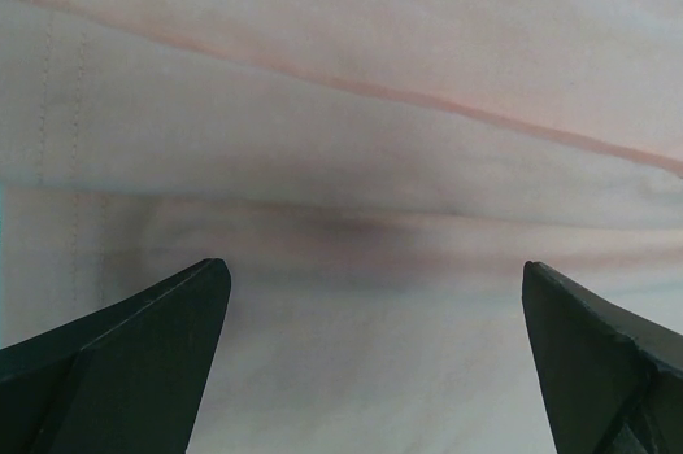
[request] how far away is the cloth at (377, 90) from the camera in this shot
[reply] 16.4 cm
